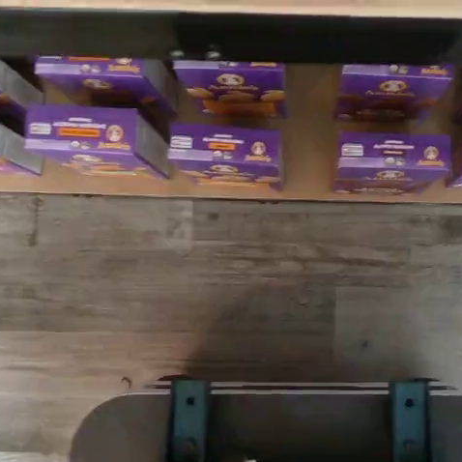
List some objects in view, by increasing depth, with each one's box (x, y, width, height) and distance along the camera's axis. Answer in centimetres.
purple snack box: [334, 131, 117, 63]; 72.4 cm
purple snack box: [168, 124, 114, 65]; 73.2 cm
purple snack box: [25, 104, 145, 74]; 73.4 cm
purple snack box: [35, 56, 143, 61]; 77.6 cm
purple snack box: [336, 65, 118, 55]; 79.2 cm
purple snack box: [174, 61, 111, 56]; 80.7 cm

